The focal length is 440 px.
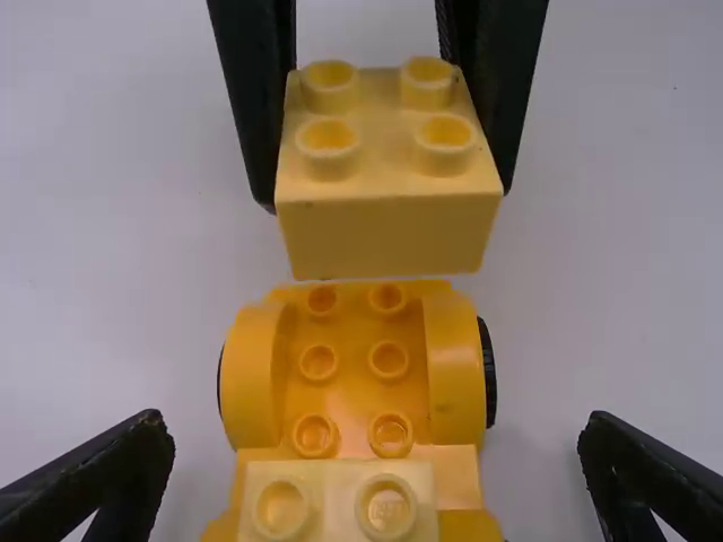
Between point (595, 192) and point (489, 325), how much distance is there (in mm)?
67

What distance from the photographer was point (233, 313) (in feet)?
0.458

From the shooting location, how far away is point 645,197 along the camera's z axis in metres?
0.151

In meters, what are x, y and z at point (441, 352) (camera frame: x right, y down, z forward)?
(0.014, 0.016, 0.091)

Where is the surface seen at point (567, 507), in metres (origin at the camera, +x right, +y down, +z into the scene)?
(0.046, 0.054, 0.102)

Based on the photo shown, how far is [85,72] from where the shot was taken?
23.0 centimetres

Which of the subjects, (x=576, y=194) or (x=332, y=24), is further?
(x=332, y=24)

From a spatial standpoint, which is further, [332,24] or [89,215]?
[332,24]

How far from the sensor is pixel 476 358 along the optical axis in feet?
0.297

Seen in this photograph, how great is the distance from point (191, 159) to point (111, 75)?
0.304 feet

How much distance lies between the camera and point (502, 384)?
12.0 centimetres

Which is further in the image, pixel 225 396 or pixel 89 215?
pixel 89 215

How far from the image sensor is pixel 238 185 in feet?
0.564

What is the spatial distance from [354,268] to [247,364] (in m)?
0.037

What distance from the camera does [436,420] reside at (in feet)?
0.296

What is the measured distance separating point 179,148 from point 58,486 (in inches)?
6.12

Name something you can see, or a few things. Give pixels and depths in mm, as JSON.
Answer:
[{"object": "yellow block", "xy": [384, 232], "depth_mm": 67}]

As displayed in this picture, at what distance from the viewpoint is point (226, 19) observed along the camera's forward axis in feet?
0.204
